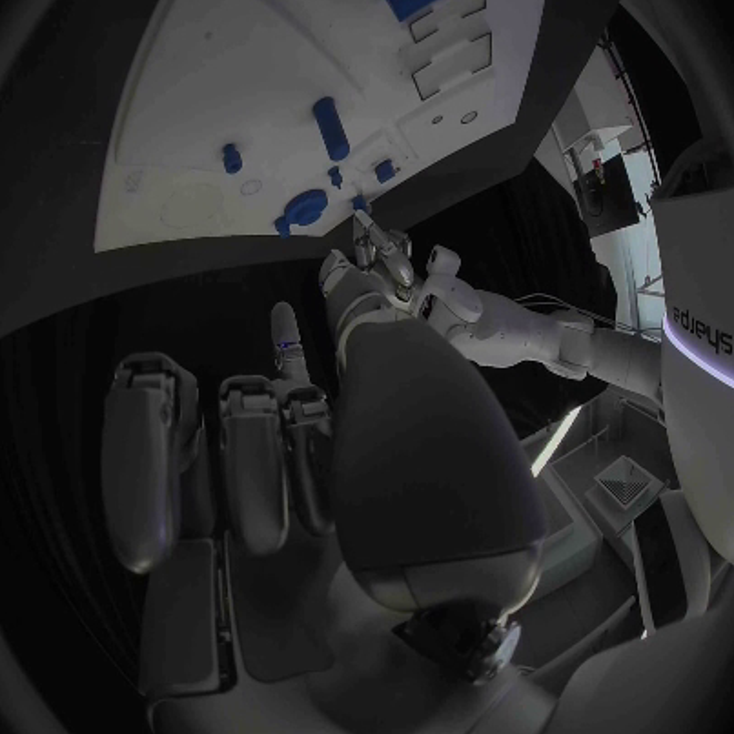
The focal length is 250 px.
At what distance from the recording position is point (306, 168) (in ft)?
0.750

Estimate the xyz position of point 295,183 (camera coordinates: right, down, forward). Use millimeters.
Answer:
(-82, -174, 247)

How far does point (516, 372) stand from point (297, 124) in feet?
4.365

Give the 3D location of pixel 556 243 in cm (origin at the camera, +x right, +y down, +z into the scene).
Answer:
(113.3, -56.7, 112.9)

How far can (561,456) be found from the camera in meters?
2.333

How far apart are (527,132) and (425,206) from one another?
1.034 ft

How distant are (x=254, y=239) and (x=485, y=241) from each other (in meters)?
1.128

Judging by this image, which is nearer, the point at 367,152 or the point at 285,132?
the point at 285,132

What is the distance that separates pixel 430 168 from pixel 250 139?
33.7 cm

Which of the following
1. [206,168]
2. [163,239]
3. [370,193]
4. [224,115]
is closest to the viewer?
[224,115]

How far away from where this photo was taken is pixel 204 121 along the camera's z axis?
0.319 feet

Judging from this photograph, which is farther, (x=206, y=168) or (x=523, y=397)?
(x=523, y=397)

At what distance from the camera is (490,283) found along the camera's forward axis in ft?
3.612

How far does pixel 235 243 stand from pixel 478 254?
1113mm

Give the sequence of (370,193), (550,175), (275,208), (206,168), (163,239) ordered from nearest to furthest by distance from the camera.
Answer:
(206,168), (163,239), (275,208), (370,193), (550,175)

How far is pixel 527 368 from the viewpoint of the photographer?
1165 millimetres

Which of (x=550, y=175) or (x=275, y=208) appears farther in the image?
(x=550, y=175)

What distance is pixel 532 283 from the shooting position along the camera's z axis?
1.127 metres

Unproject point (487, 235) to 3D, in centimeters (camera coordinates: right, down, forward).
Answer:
(61.4, -52.1, 108.1)

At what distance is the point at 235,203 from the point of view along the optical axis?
22.0 centimetres

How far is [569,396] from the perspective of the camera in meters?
1.216

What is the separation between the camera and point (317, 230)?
17.23 inches

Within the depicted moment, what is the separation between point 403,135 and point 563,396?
1.550 m
